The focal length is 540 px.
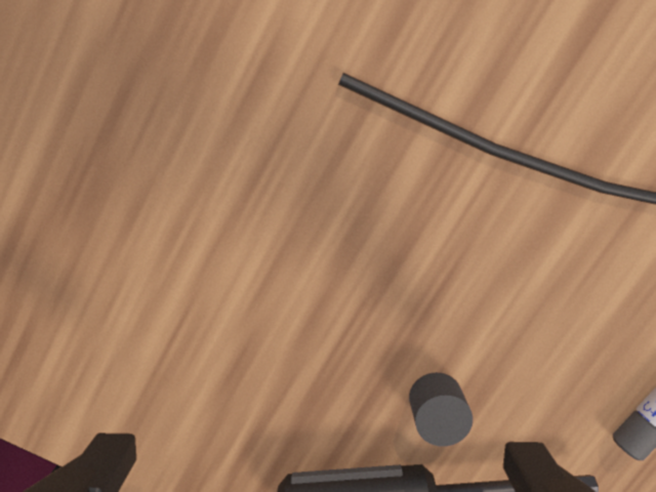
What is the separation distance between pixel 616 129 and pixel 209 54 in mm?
115

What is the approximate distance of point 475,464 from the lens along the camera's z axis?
0.590 feet

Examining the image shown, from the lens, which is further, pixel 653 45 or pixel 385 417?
pixel 385 417

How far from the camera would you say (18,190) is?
158 mm

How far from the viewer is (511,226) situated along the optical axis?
15.9 cm

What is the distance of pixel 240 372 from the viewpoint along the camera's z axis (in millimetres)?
172

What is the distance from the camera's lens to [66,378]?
0.568ft

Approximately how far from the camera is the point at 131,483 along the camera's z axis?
183 millimetres

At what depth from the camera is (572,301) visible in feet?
0.54

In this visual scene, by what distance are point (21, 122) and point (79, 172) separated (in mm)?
21

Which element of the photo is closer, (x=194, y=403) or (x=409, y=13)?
(x=409, y=13)

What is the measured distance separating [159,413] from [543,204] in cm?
13.6

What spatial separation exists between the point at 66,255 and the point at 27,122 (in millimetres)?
39

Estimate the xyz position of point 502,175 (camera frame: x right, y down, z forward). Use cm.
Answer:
(5.0, -2.0, 15.6)

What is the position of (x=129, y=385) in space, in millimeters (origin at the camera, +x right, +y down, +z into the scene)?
(-63, 45, 174)

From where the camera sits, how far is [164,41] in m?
0.15
